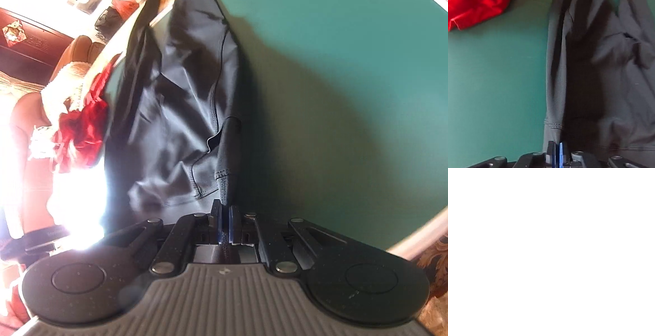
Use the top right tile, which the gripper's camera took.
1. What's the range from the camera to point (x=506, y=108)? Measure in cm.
22.4
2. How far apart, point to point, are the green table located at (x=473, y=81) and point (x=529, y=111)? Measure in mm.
88
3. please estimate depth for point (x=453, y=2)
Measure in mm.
214
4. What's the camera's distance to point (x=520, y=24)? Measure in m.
0.283
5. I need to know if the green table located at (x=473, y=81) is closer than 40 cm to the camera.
yes
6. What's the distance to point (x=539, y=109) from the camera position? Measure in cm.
23.4
